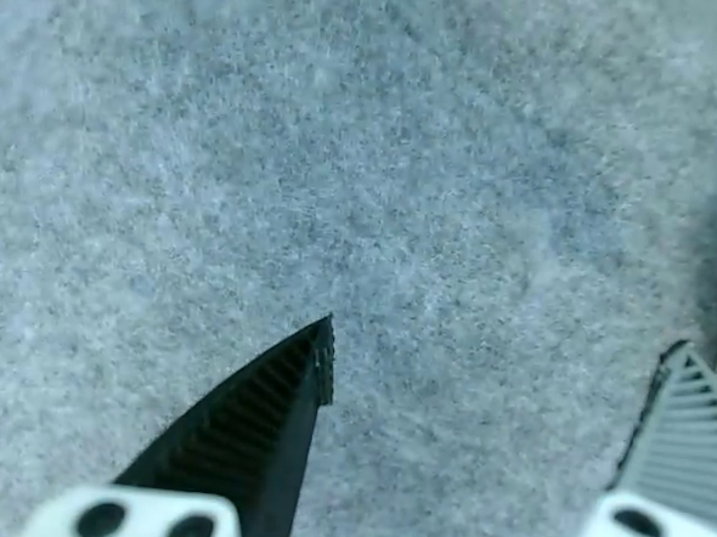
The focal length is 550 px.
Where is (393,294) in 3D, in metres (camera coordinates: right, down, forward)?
(0.009, 0.007, 0.149)

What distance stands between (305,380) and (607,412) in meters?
0.08

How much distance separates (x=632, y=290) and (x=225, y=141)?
113 millimetres

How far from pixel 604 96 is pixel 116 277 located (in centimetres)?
14.0

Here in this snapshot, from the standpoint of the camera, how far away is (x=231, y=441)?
9.3cm

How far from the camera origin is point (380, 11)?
0.14 meters

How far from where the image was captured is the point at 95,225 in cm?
15.8

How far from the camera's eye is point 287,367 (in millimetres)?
114

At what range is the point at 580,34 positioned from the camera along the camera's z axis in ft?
0.44

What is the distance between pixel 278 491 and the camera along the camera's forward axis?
9.4cm

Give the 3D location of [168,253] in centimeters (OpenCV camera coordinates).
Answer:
(-5.4, -0.4, 15.6)

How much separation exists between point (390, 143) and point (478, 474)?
93mm

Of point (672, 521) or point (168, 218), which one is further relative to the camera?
point (168, 218)

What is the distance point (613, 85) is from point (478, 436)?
96 millimetres

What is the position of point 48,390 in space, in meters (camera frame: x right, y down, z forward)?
(-0.094, 0.037, 0.167)

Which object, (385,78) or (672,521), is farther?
(385,78)

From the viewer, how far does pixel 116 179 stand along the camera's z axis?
0.15 meters

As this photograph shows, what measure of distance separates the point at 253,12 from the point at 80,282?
9.1cm

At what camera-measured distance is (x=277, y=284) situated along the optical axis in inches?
6.02

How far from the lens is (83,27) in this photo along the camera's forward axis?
5.94 inches
